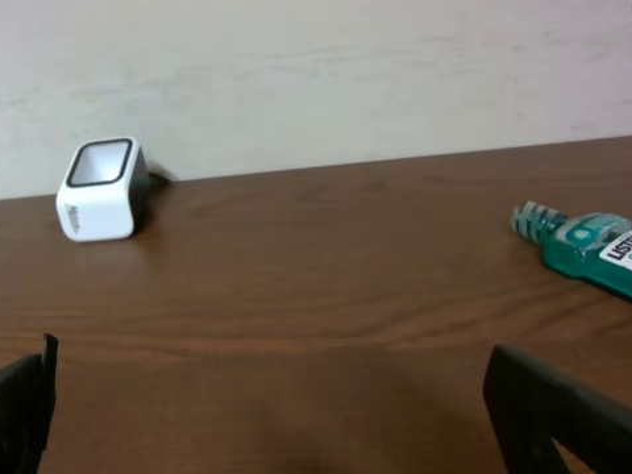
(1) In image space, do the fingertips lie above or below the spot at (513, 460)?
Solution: Above.
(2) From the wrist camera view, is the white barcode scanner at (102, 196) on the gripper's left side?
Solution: Yes.
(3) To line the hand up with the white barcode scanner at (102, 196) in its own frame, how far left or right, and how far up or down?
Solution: Left 0.179 m, down 0.087 m.
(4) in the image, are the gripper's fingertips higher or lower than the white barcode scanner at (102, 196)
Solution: Lower.
